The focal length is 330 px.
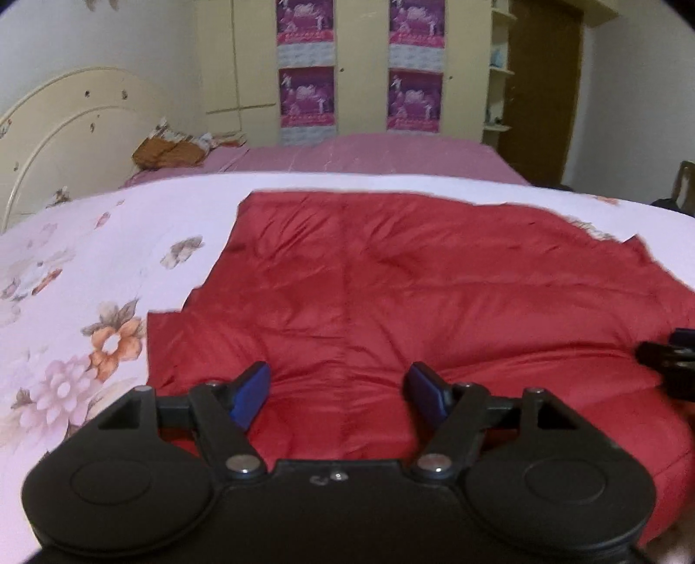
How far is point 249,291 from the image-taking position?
0.203m

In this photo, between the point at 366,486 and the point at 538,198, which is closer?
the point at 366,486

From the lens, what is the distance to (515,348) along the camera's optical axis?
0.490 feet

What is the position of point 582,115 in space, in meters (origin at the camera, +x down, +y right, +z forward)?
(-1.721, 2.315, 2.082)

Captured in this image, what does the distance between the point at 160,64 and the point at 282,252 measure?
1.900m

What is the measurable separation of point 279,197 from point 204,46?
2314 mm

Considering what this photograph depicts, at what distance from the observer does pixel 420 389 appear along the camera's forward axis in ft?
0.416

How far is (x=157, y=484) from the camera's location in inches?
1.93

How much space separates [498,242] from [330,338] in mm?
163

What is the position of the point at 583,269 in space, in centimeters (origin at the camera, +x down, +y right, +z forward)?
(-2.1, 20.3, 21.5)

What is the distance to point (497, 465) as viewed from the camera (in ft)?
0.186

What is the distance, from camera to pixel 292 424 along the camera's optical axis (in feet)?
0.449

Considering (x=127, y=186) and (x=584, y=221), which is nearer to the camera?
(x=584, y=221)

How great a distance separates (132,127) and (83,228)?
128.5cm

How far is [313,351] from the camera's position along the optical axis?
161 mm

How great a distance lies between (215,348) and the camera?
0.160 m

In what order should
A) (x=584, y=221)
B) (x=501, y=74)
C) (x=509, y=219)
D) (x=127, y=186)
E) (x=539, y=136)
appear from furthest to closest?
(x=539, y=136) > (x=501, y=74) > (x=127, y=186) > (x=584, y=221) > (x=509, y=219)

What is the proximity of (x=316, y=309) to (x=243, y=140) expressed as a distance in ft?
7.535

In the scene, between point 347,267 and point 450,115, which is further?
point 450,115

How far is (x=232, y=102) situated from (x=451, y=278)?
92.56 inches

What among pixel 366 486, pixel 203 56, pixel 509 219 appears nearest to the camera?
pixel 366 486

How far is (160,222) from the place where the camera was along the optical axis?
340 millimetres

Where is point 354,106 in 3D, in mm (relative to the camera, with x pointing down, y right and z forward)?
(-1298, 90, 1959)
